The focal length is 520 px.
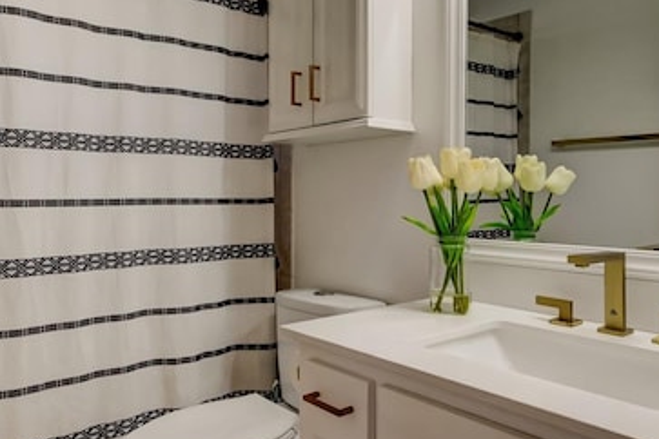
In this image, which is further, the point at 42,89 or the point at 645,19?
the point at 42,89

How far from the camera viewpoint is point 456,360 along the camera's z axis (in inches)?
35.5

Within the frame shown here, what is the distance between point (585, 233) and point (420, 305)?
17.1 inches

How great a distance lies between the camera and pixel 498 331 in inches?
47.1

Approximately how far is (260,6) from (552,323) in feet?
5.09

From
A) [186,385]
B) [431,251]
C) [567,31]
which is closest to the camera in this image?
[567,31]

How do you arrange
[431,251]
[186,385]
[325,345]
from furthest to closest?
[186,385] → [431,251] → [325,345]

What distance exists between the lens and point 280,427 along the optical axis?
156cm

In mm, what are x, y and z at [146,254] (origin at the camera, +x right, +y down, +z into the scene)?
(-627, 116, 1767)

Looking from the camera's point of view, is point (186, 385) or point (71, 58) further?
point (186, 385)

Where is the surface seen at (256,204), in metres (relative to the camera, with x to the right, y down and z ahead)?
(-0.29, -0.07, 2.02)

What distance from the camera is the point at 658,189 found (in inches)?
43.5

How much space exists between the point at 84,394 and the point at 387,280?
1025 millimetres

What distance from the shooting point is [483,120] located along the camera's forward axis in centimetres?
142

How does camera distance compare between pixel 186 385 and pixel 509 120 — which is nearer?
pixel 509 120

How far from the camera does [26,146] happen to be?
1518mm

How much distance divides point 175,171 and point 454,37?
1037mm

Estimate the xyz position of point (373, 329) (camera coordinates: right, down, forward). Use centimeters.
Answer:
(9, 23, 112)

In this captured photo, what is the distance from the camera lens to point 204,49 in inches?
73.1

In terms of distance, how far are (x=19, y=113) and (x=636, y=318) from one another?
1698 millimetres

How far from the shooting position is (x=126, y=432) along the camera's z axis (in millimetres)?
1757

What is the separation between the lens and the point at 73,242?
5.32 feet

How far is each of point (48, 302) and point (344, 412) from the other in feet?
3.49
